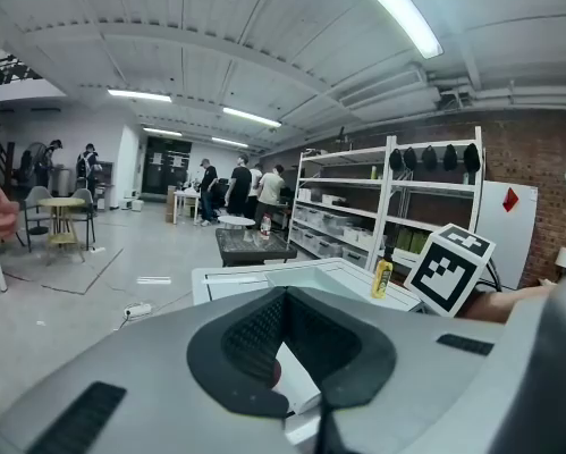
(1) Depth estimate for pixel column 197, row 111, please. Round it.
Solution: 3.8 meters
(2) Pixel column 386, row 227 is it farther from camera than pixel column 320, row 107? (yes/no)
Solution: no
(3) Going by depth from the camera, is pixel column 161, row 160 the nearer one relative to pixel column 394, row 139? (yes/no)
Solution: no
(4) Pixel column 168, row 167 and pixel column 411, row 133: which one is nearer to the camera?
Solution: pixel column 411, row 133
